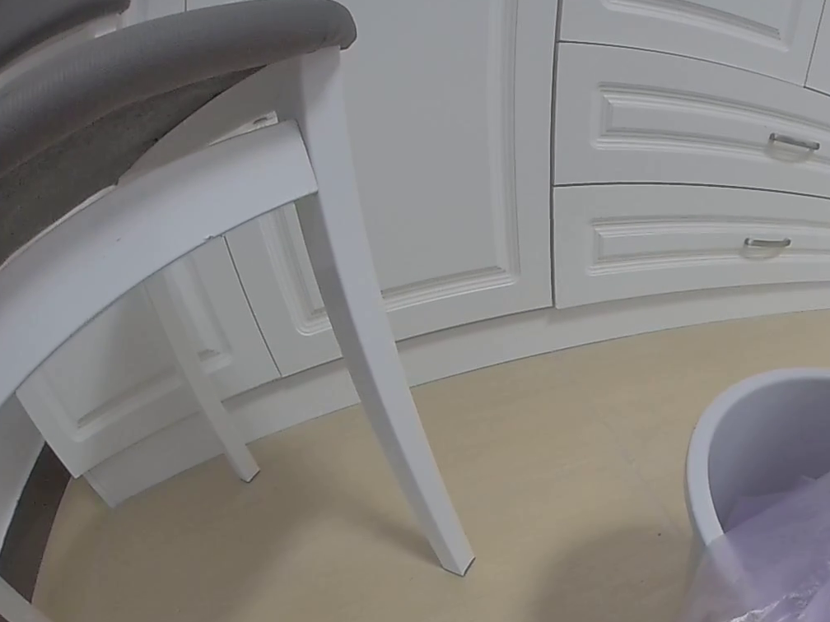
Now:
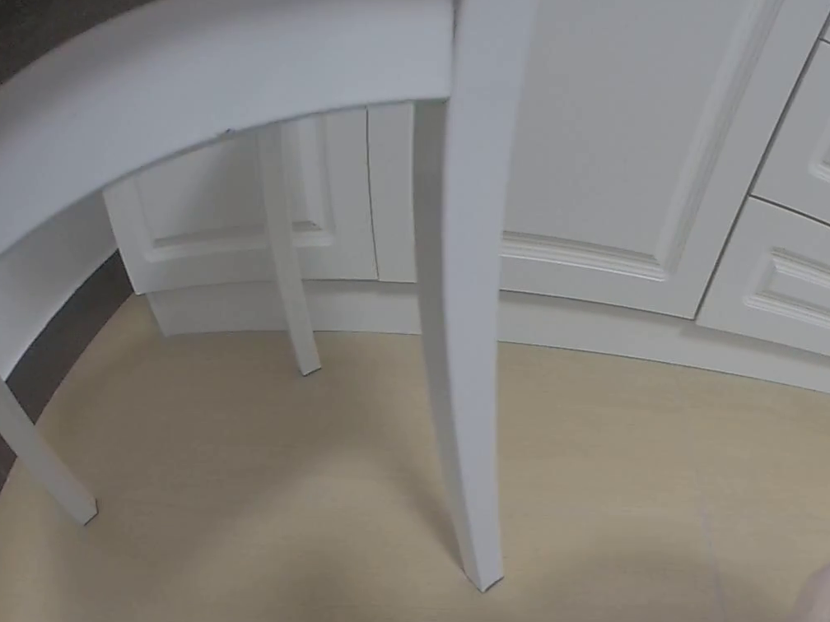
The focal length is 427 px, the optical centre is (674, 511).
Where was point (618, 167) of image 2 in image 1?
[441, 206]
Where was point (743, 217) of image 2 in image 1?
[556, 205]
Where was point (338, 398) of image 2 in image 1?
[286, 486]
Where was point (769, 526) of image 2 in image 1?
[681, 440]
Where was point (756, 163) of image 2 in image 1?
[548, 159]
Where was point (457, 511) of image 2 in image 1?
[414, 497]
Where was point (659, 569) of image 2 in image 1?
[600, 504]
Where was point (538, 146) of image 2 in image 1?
[373, 215]
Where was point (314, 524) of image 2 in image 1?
[305, 585]
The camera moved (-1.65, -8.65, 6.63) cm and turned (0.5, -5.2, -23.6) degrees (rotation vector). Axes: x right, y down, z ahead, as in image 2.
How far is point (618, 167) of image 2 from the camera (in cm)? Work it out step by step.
Match in image 1: (441, 206)
Lens distortion: too large to triangulate
Estimated depth: about 36.0 cm
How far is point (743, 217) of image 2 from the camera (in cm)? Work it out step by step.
Match in image 1: (556, 205)
Lens distortion: too large to triangulate
Estimated depth: about 42.1 cm
